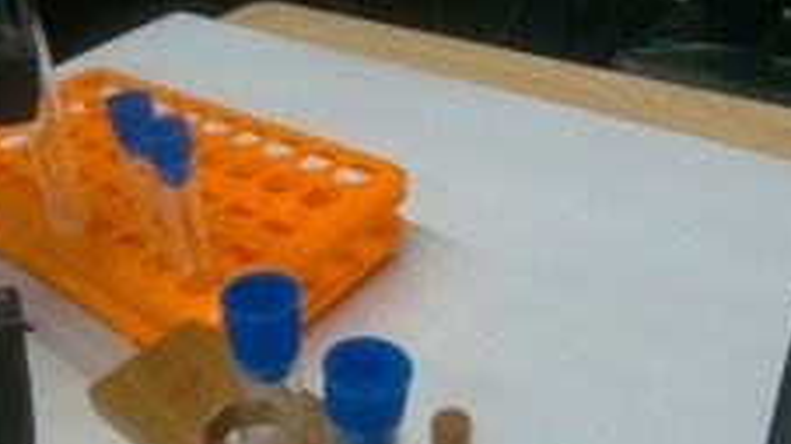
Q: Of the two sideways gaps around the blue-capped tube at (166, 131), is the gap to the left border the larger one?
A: No
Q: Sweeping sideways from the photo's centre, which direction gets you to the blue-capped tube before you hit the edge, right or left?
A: Left
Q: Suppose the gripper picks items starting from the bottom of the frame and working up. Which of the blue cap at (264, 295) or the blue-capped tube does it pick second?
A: The blue-capped tube
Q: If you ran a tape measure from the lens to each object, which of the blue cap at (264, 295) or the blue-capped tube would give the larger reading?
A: The blue-capped tube
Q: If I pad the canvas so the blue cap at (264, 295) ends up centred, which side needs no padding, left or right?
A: Right
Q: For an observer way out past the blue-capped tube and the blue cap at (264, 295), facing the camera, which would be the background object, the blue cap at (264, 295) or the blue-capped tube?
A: The blue cap
